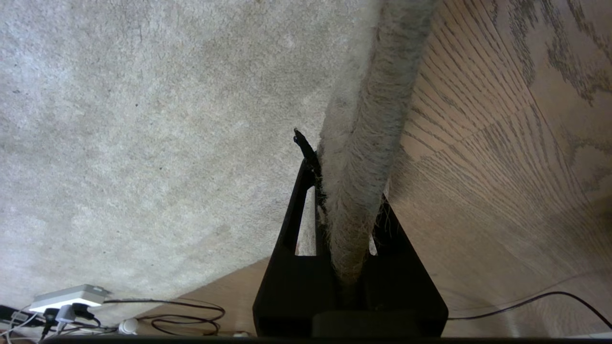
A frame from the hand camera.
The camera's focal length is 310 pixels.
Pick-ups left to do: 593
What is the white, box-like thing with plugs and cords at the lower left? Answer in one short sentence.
It is a power strip.

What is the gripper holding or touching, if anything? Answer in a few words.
A fuzzy grey fabric.

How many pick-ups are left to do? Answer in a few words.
593 pick-ups

Which one is more distant from the lens: the floor at (502, 144) or the spot at (322, 99)?
floor at (502, 144)

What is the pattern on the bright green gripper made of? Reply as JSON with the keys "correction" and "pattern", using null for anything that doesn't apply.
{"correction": "The gripper is black, not bright green, and has no visible pattern.", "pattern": null}

Can you tell how far the white power strip at (67, 297) is from the camera, in m?
0.713

Report the depth value at the spot at (15, 270). (Unit: m)
0.652

